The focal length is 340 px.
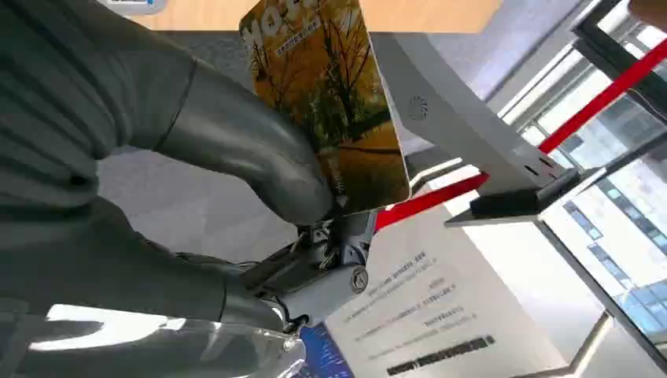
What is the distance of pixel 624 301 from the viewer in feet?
12.990

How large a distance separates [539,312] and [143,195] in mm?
3652

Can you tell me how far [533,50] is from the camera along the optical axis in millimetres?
3254

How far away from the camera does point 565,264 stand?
156.18 inches

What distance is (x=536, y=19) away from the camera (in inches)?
106.39

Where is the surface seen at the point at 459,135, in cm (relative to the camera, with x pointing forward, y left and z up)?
(122.1, -45.2, 20.1)

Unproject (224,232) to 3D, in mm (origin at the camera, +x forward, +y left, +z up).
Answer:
(2906, 935, -349)

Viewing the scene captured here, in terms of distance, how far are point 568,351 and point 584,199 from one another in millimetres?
1800

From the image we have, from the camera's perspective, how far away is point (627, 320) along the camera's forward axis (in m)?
3.768

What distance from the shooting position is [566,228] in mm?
4226

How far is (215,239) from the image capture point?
9.509ft

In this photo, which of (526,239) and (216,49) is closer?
(216,49)

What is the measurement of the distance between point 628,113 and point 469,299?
2.511m

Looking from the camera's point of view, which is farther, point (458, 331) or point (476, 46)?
point (458, 331)

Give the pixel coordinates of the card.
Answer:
(338, 102)

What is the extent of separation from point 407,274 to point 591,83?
10.185 ft

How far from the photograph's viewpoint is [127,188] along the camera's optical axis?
1.751 m

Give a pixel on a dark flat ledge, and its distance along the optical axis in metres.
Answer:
[519,201], 1.036 metres

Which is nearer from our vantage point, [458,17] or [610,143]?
[458,17]
